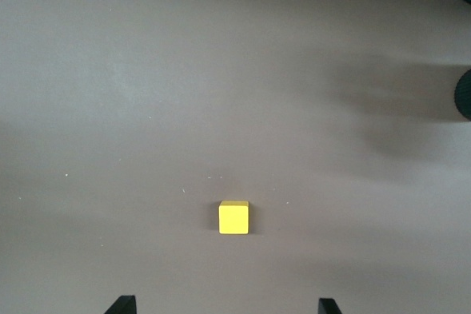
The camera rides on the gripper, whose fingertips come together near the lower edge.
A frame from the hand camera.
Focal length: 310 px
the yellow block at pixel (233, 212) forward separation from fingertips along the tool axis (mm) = 361
